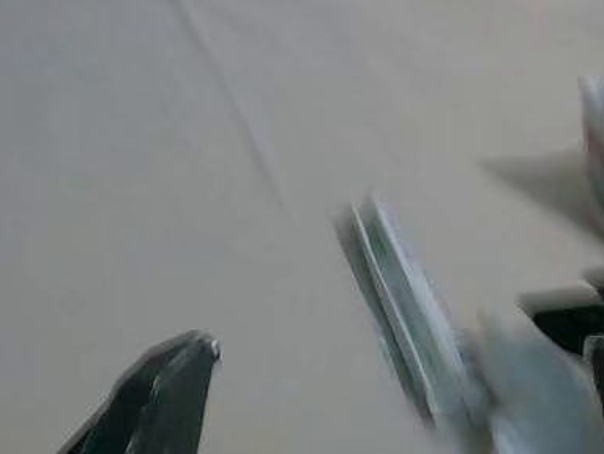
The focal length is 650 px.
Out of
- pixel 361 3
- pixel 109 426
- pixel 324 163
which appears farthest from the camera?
pixel 361 3

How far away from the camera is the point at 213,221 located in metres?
0.410

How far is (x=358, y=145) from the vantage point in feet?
1.774

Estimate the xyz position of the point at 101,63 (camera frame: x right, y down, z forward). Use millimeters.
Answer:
(-158, -129, 530)

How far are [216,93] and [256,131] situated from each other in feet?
0.197

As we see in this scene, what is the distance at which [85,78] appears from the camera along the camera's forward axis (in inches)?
19.95

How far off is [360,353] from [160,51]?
0.362 metres

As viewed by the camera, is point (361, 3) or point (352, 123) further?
point (361, 3)

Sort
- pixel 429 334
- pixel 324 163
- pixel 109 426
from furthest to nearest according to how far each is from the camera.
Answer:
pixel 324 163 > pixel 429 334 > pixel 109 426

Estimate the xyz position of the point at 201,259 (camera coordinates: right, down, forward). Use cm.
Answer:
(-5.7, 1.9, 37.3)

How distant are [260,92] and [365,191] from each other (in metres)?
0.157

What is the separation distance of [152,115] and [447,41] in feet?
1.584

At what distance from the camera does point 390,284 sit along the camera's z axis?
39.8 centimetres

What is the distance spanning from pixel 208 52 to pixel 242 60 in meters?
0.031

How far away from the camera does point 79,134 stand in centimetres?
44.7

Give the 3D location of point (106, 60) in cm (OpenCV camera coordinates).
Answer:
(-15.6, -13.4, 53.8)

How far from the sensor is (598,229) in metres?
0.558

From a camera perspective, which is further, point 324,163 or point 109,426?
point 324,163

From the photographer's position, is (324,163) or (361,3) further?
(361,3)

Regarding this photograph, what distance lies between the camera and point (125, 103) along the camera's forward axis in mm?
497

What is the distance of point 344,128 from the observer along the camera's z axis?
1.843 feet

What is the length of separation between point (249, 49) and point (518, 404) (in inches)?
17.51

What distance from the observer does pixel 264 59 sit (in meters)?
0.636
